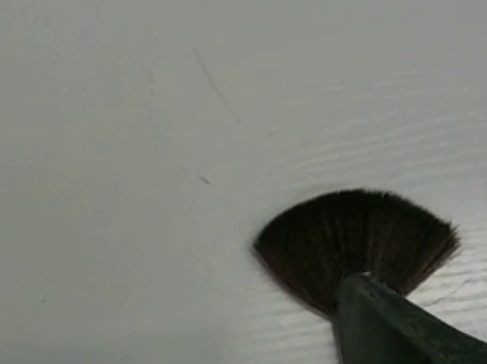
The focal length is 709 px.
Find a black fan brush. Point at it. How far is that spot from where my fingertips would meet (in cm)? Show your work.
Where the fingertips would meet: pixel (142, 285), depth ≈ 14.9 cm
Black fan brush: pixel (357, 242), depth ≈ 27.6 cm
Forward = object depth - fingertip depth = 27.6 - 14.9 = 12.7 cm
Right of the fingertips ≈ 7.8 cm
Down from the fingertips ≈ -0.1 cm
Total distance = sqrt(forward^2 + right^2 + down^2) = sqrt(12.7^2 + 7.8^2 + (-0.1)^2) = 14.9 cm
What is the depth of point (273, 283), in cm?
28.0
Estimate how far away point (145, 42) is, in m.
0.302
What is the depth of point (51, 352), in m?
0.277
